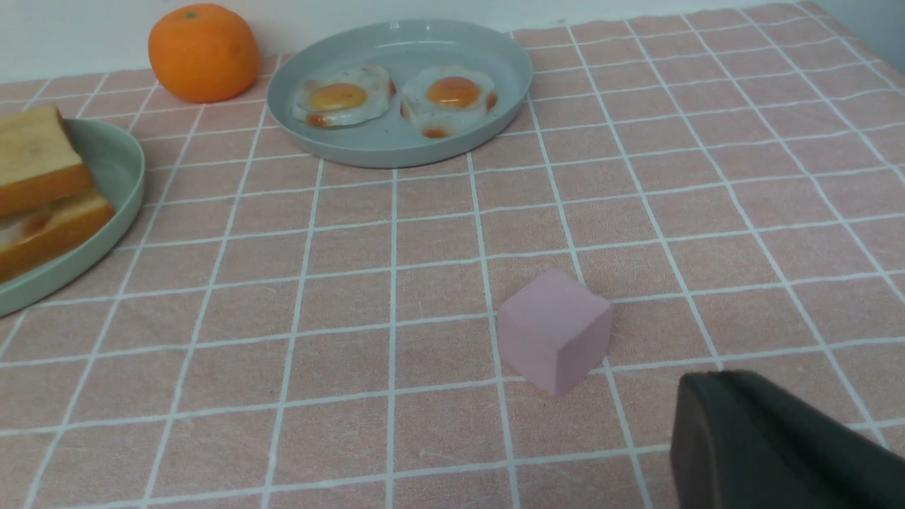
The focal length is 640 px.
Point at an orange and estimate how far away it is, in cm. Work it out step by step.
Location: (202, 44)
Edges: (151, 66), (255, 40)
Size in pixels = √((255 - 151)² + (66 - 40)²) = 107 px
Real size ≈ 7.7 cm
Distance = focal length · real size / size in pixels = 640 · 7.7 / 107 = 46.1 cm
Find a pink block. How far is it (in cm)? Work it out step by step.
Location: (554, 319)
Edges: (523, 375), (582, 286)
Size in pixels = √((582 - 523)² + (375 - 286)²) = 107 px
Real size ≈ 4.7 cm
Distance = focal length · real size / size in pixels = 640 · 4.7 / 107 = 28.1 cm
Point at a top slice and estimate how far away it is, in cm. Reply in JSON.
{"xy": [45, 174], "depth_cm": 34.8}
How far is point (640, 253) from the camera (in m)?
0.339
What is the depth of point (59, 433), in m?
0.281
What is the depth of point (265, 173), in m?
0.417
